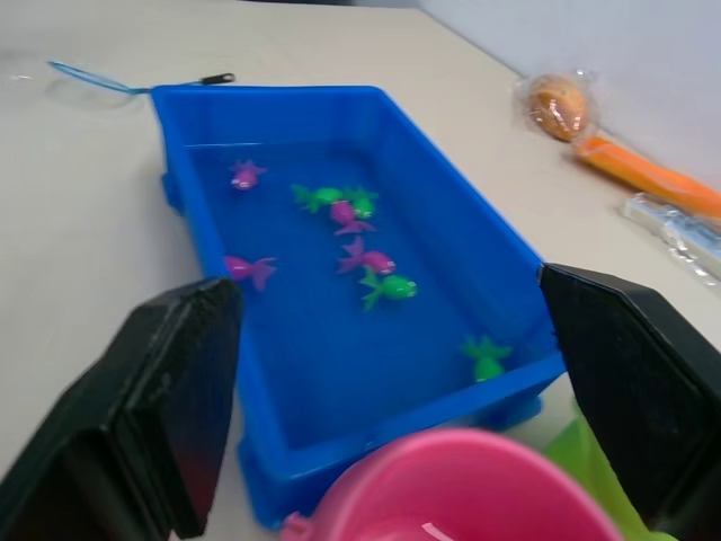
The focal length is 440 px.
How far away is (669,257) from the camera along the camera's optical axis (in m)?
0.442

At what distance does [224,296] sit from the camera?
0.087m

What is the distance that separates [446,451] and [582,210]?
15.49 inches

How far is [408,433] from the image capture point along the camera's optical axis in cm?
16.9

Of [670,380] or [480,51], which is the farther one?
[480,51]

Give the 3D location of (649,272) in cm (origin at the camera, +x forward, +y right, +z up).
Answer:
(41.6, 27.5, -0.6)

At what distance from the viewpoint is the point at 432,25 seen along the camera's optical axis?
0.805 m

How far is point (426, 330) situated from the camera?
28.0 centimetres

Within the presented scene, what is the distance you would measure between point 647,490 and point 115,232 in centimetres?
31.4

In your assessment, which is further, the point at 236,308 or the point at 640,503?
the point at 236,308

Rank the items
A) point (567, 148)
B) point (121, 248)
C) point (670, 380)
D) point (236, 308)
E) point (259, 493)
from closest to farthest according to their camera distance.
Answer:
point (670, 380)
point (236, 308)
point (259, 493)
point (121, 248)
point (567, 148)

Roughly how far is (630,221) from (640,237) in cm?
2.6

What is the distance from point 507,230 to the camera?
28.3 centimetres

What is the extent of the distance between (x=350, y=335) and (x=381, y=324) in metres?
0.022

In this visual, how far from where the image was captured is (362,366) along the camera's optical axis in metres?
0.255

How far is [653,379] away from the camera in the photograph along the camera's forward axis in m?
0.063

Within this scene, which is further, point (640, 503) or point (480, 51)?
point (480, 51)

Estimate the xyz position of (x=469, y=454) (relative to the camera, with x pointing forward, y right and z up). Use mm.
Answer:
(167, 41, -71)

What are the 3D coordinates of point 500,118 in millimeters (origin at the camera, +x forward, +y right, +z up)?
(579, 184, 194)

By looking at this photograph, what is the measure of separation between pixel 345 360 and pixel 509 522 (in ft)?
0.384

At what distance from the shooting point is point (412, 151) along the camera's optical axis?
1.140ft

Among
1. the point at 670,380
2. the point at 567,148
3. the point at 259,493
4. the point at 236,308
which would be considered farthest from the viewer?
the point at 567,148
